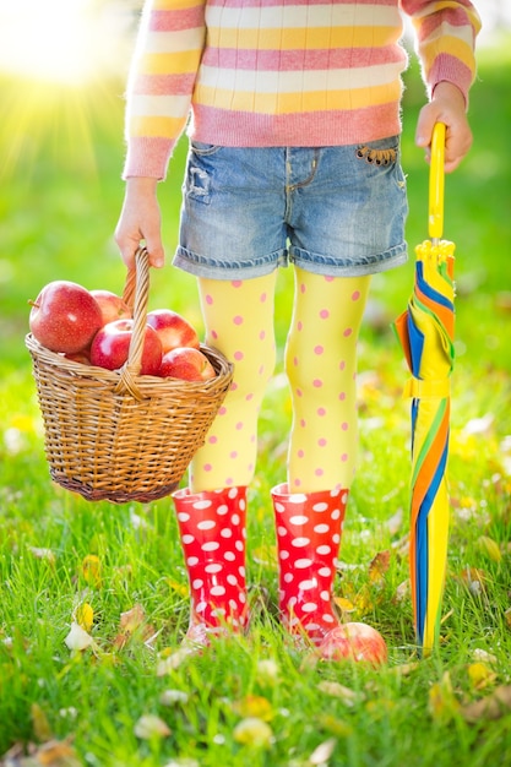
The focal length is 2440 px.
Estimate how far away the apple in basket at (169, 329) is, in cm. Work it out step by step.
Edge pixels: (148, 313), (198, 348)
Physical span ≈ 7.4 cm
Span in the image = √((198 − 148)² + (348 − 313)²) = 61 px
Depth = focal length × physical span ÷ span in the image = 2440 × 7.4 ÷ 61 = 296.0 cm
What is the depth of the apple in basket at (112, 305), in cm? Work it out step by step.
Edge pixels: (95, 290), (108, 323)
Physical span ≈ 4.4 cm
Span in the image = √((108 − 95)² + (323 − 290)²) = 35 px
Depth = focal length × physical span ÷ span in the image = 2440 × 4.4 ÷ 35 = 306.7 cm
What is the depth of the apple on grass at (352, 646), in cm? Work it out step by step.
Edge pixels: (318, 646), (387, 654)
Physical span ≈ 8.1 cm
Span in the image = √((387 − 318)² + (654 − 646)²) = 69 px
Depth = focal length × physical span ÷ span in the image = 2440 × 8.1 ÷ 69 = 286.4 cm
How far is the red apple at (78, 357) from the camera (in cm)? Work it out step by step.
Edge pixels: (65, 357), (88, 353)
Physical span ≈ 2.8 cm
Span in the image = √((88 − 65)² + (357 − 353)²) = 23 px
Depth = focal length × physical span ÷ span in the image = 2440 × 2.8 ÷ 23 = 297.0 cm
